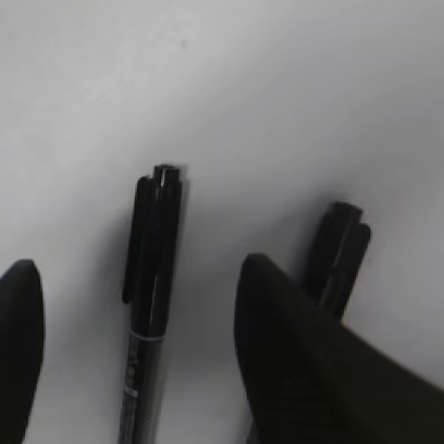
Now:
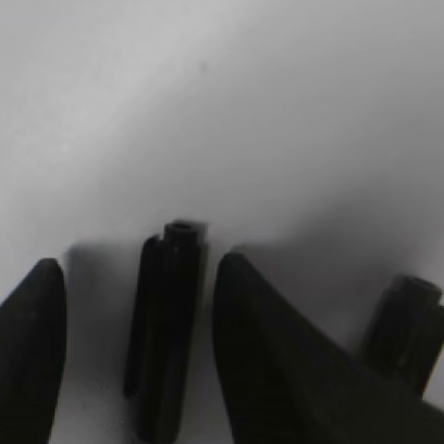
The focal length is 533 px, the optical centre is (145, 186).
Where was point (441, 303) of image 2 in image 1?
[362, 220]
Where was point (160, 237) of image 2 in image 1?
[150, 176]
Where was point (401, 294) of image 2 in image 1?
[332, 214]
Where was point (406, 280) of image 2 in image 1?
[336, 205]
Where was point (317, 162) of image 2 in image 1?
[270, 116]
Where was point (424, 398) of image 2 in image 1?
[353, 297]
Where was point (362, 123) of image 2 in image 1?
[304, 85]
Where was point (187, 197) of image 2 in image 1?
[171, 145]
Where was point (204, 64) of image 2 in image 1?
[184, 40]
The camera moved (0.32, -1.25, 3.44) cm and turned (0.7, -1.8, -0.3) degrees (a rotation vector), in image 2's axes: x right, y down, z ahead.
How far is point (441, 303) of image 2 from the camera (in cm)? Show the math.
Same point in image 1: (362, 220)
Lens distortion: small
With the camera's turn undone = (362, 220) rotated by (-0.7, 1.8, 0.3) degrees = (382, 228)
Disparity in y = 228 - 303 = -75 px
Pixels from centre = 228 - 186 = 42 px
Depth = (focal length * move down - pixels from centre * move ahead) / disparity = (533 * (-1.25) - 42 * 3.44) / (-75) = (-666.25 - 144.48) / (-75) = -810.73 / (-75) = 10.8 cm
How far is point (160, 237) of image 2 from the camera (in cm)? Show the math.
Same point in image 1: (150, 176)
Lens distortion: small
With the camera's turn undone = (150, 176) rotated by (-0.7, 1.8, 0.3) degrees = (167, 183)
Disparity in y = 183 - 237 = -54 px
Pixels from centre = 183 - 186 = -3 px
Depth = (focal length * move down - pixels from centre * move ahead) / disparity = (533 * (-1.25) - (-3) * 3.44) / (-54) = (-666.25 - (-10.32)) / (-54) = -655.93 / (-54) = 12.1 cm
